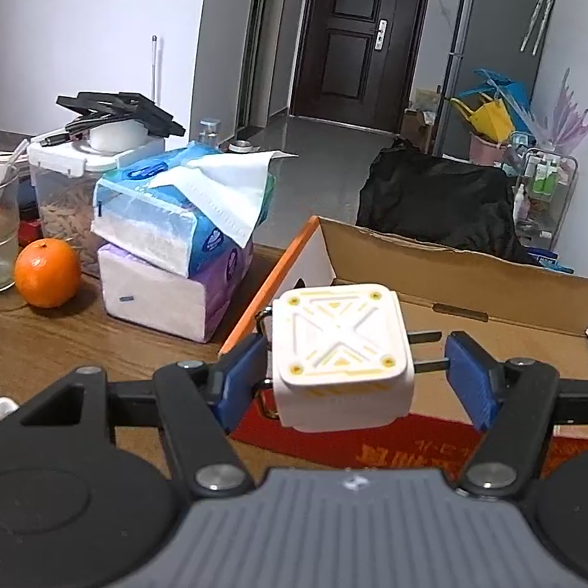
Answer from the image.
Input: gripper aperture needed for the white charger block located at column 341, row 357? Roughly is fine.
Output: 4 centimeters
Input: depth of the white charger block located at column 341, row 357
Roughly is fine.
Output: 13 centimeters
